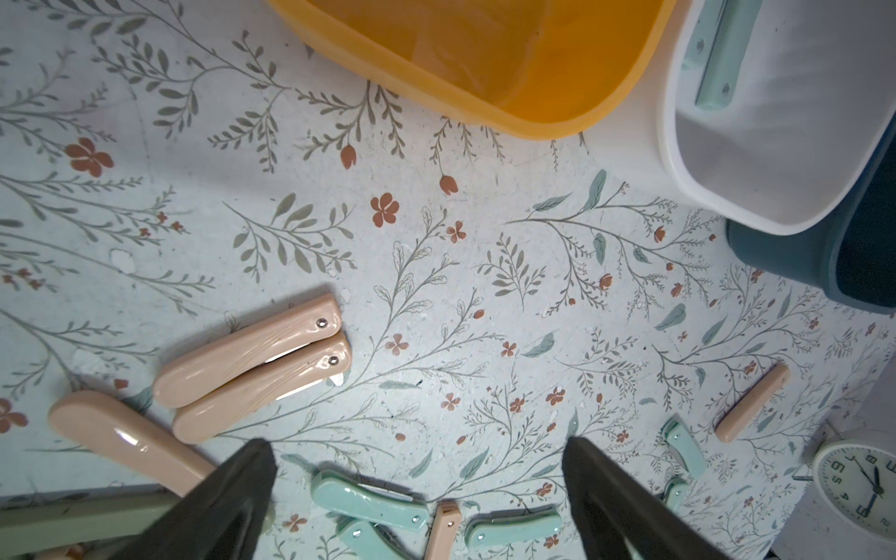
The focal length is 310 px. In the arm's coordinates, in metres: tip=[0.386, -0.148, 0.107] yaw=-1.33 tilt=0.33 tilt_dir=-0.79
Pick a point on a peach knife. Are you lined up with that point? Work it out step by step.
Peach knife: at (306, 323)
Going straight down, the gripper lands at: (379, 315)
Offset right in the image ≈ -0.040 m
Offset up in the image ≈ 0.003 m
Image right, in the arm's axes = (cos(yaw), sin(yaw)) = (cos(-1.33), sin(-1.33)) = (0.238, -0.971)
Image up, in the arm's axes = (-sin(yaw), cos(yaw)) = (0.971, 0.238)
Move = offset right * image right + offset up * image up = -0.040 * (0.238, -0.971) + 0.003 * (0.971, 0.238) = (-0.007, 0.040) m
Target = tip + move = (0.386, -0.148) + (-0.007, 0.040) = (0.379, -0.108) m
Length of the move = sqrt((-0.007)^2 + 0.040^2) = 0.041 m
Lined up (within 0.02 m)? 0.041 >= 0.02, so no
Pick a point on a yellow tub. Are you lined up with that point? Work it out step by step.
Yellow tub: at (524, 66)
Going straight down, the gripper lands at: (379, 315)
Offset right in the image ≈ 0.085 m
Offset up in the image ≈ 0.128 m
Image right, in the arm's axes = (cos(yaw), sin(yaw)) = (cos(-1.33), sin(-1.33)) = (0.238, -0.971)
Image up, in the arm's axes = (-sin(yaw), cos(yaw)) = (0.971, 0.238)
Move = offset right * image right + offset up * image up = 0.085 * (0.238, -0.971) + 0.128 * (0.971, 0.238) = (0.145, -0.052) m
Target = tip + move = (0.386, -0.148) + (0.145, -0.052) = (0.531, -0.200) m
Length of the move = sqrt(0.145^2 + (-0.052)^2) = 0.154 m
Lined up (within 0.02 m)? 0.154 >= 0.02, so no
